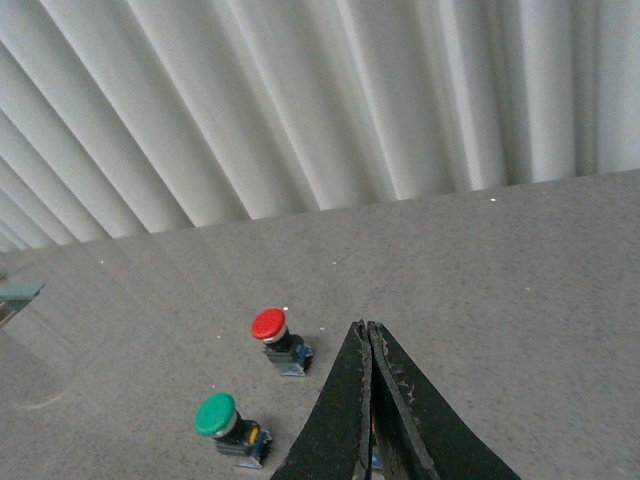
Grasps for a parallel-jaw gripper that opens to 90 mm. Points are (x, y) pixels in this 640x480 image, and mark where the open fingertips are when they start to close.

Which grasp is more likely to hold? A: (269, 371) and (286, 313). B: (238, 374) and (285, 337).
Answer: A

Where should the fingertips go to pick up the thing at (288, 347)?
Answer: [[255, 356], [302, 323]]

